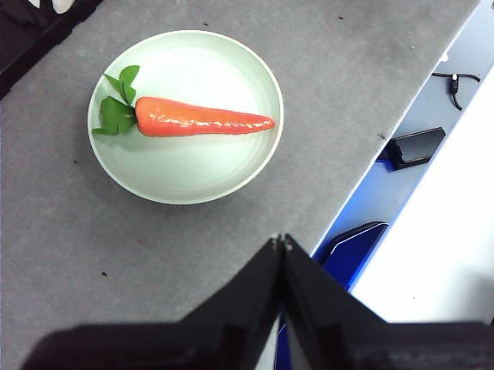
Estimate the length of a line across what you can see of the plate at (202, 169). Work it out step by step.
Physical span ≈ 19.5 cm
Edges: (185, 31), (185, 203)
Span in pixels = 203 − 31 = 172 px
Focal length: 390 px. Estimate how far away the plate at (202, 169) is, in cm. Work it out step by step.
Depth = focal length × physical span ÷ span in pixels = 390 × 19.5 ÷ 172 = 44.2 cm
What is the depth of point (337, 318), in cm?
7.9
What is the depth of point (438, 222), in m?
0.406
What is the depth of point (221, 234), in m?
0.396
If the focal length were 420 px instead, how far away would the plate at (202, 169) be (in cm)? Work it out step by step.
Depth = focal length × physical span ÷ span in pixels = 420 × 19.5 ÷ 172 = 47.6 cm
